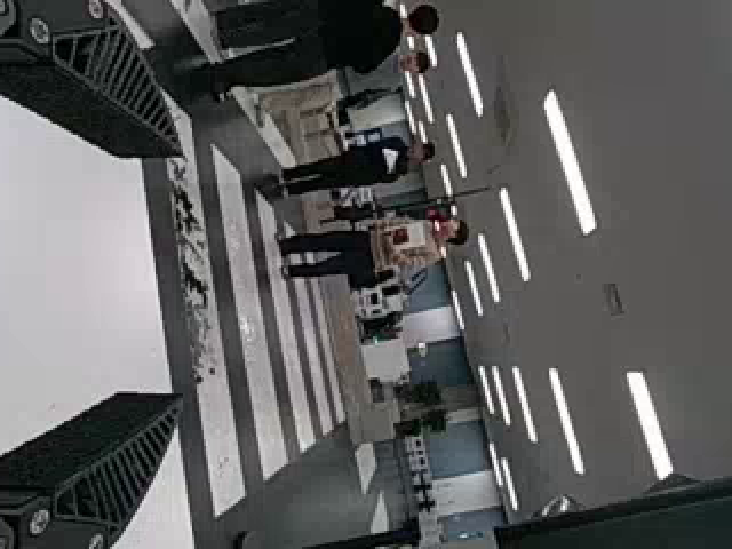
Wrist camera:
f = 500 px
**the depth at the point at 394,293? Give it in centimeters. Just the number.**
1013.8

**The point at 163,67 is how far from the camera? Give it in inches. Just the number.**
111.6

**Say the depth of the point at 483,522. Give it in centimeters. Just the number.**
1317.9

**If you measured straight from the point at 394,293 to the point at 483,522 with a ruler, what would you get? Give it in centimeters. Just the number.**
734.1

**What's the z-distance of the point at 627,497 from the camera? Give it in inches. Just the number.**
182.0

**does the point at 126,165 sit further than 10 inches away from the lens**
Yes.

